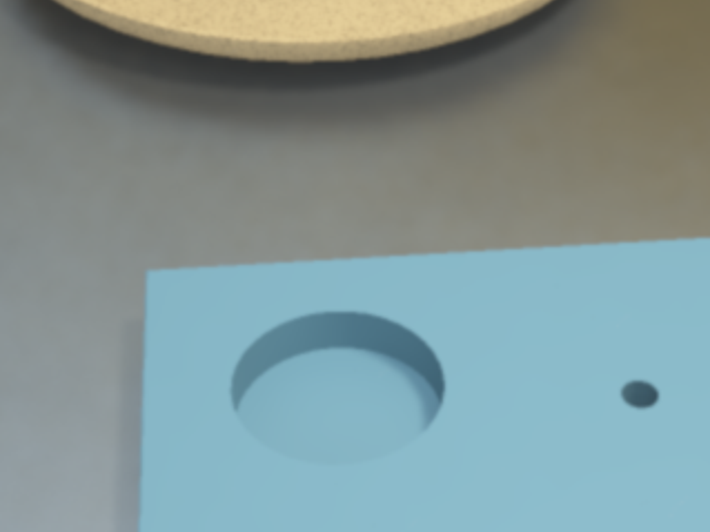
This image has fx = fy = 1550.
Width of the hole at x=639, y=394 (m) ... 0.009
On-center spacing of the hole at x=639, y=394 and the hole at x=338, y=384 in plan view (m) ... 0.070
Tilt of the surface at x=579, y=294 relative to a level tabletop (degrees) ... 0
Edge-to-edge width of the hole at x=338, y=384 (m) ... 0.050
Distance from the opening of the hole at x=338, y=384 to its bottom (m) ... 0.013
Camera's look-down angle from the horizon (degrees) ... 42
